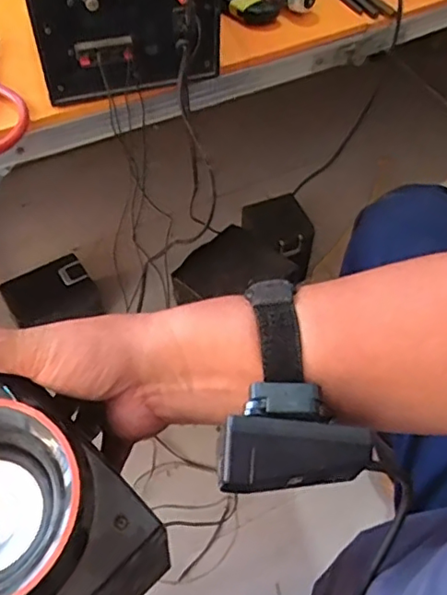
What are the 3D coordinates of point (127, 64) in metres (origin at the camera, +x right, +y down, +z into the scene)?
(-0.085, -0.207, 0.510)

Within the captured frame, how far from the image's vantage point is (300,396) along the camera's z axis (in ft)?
0.908

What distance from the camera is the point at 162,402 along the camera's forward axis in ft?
1.021

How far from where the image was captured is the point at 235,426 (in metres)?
0.267

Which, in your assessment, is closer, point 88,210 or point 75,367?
point 75,367

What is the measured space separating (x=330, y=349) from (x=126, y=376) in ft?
0.346

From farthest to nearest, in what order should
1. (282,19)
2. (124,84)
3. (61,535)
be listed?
(282,19) → (124,84) → (61,535)

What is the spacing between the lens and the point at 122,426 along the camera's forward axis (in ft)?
1.053

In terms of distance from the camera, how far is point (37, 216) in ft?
3.681

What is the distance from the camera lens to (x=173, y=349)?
11.88 inches

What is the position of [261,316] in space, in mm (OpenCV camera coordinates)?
(19, 10, 297)

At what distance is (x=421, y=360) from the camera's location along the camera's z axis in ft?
0.918

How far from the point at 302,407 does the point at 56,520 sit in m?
0.125

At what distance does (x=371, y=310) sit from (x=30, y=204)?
0.961 m

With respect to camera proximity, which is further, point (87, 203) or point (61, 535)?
point (87, 203)

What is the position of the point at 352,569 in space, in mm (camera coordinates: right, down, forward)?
(79, 168, 364)

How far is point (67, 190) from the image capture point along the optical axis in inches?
44.07

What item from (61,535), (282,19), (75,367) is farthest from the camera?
(282,19)

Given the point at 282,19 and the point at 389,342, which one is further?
the point at 282,19

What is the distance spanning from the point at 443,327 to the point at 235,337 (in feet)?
0.325

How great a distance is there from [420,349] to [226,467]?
0.351 ft

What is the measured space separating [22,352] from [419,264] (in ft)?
0.681

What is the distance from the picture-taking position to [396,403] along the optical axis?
29.0 centimetres
